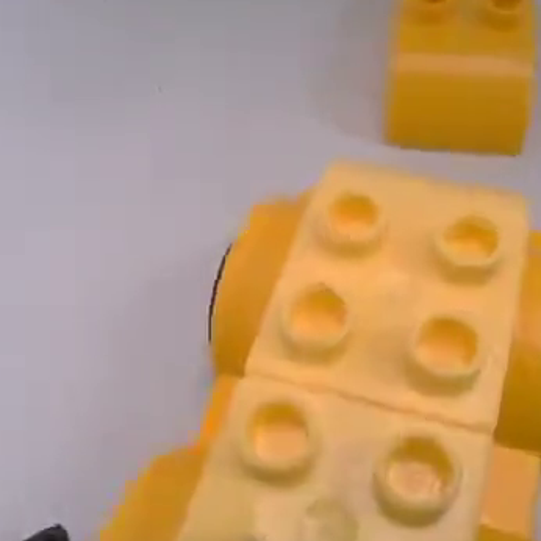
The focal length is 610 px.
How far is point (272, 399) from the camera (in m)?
0.073
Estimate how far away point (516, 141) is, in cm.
14.2
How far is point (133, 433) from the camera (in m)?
0.115
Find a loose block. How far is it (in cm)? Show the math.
Position in the image: (460, 103)
Endpoints: (393, 47), (535, 56)
Size in the image = sqrt((535 - 393)^2 + (56 - 47)^2) = 142 px
Actual size ≈ 3.1 cm
Depth = focal length * actual size / size in the image = 610 * 3.1 / 142 = 13.3 cm
